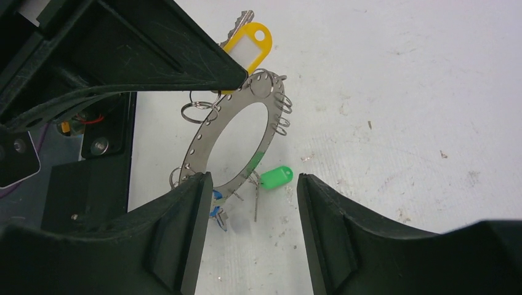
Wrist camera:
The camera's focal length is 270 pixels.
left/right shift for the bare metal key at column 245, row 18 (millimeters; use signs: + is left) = +5
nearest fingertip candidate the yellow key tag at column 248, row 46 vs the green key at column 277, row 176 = yellow key tag
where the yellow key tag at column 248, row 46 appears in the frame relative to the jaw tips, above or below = above
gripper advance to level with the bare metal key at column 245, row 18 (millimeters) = 74
